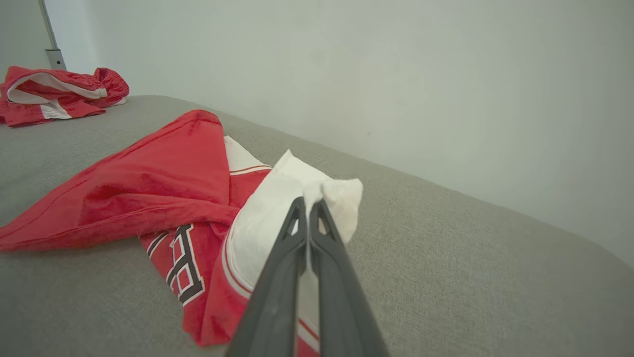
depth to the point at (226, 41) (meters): 0.648
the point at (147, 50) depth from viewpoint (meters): 0.779
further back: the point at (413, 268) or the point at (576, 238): point at (576, 238)
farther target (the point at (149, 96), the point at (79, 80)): point at (149, 96)
